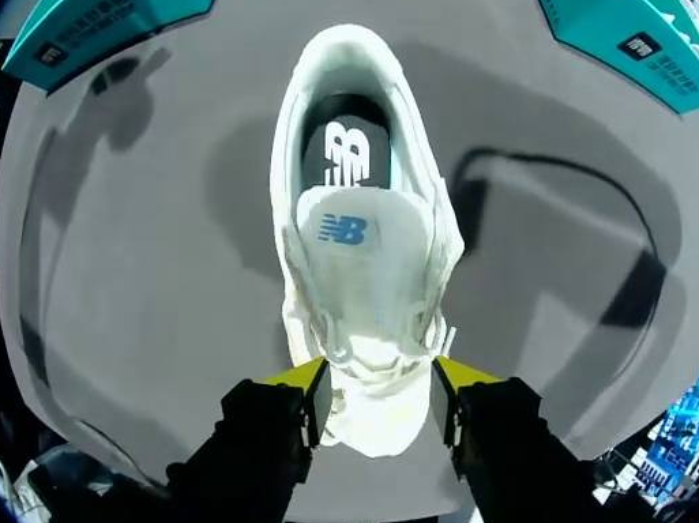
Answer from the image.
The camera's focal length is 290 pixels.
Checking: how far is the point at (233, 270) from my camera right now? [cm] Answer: ~22.9 cm
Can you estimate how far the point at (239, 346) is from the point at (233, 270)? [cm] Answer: ~6.7 cm
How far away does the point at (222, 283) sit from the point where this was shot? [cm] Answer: ~23.0 cm
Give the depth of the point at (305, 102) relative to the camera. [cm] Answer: ~13.9 cm
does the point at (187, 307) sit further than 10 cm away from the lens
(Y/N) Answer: Y
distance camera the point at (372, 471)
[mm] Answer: ~246 mm
